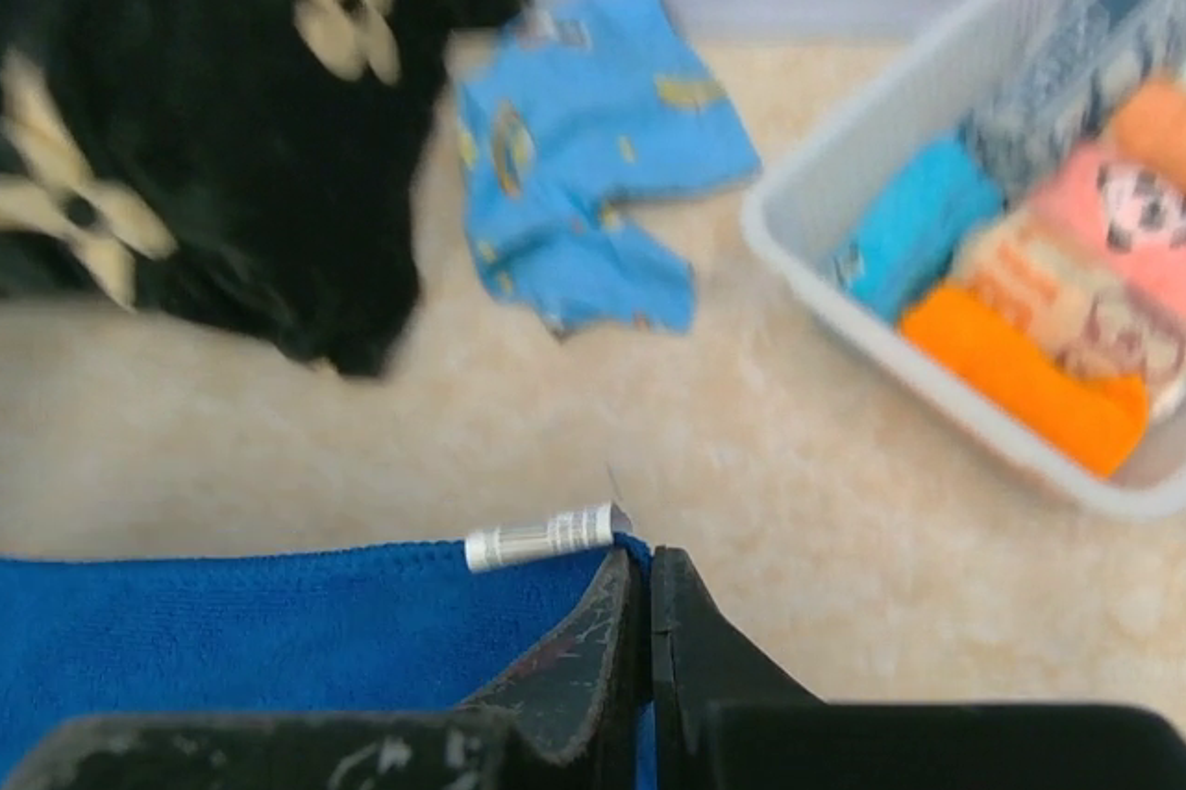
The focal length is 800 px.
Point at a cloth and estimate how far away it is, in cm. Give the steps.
Pixel: (596, 111)
Edges: (465, 168), (758, 163)
Size in pixels = sqrt((758 - 465)^2 + (168 - 163)^2) = 293 px
Physical size: about 20.5 cm
Depth = focal length * physical size / size in pixels = 800 * 20.5 / 293 = 56.0 cm
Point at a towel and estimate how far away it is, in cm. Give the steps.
Pixel: (1087, 415)
Edges: (925, 298), (1138, 440)
Size in pixels = sqrt((1138 - 925)^2 + (440 - 298)^2) = 256 px
Physical size: about 12.8 cm
Depth = focal length * physical size / size in pixels = 800 * 12.8 / 256 = 40.0 cm
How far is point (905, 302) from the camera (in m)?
0.464
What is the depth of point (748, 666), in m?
0.089
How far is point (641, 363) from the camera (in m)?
0.518
